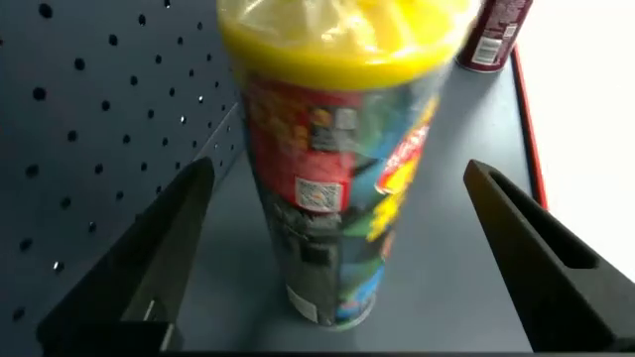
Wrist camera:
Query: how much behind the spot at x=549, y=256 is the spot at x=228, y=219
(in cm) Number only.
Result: 21.0
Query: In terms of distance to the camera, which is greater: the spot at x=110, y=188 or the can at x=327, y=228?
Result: spot at x=110, y=188
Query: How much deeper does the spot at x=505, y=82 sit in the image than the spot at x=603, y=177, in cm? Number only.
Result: 8.4
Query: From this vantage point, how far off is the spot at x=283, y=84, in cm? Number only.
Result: 7.9
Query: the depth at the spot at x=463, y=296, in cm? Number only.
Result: 23.5
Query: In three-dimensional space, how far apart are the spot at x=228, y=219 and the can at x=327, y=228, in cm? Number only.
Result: 18.2
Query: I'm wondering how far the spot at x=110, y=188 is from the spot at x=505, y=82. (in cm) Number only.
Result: 43.6
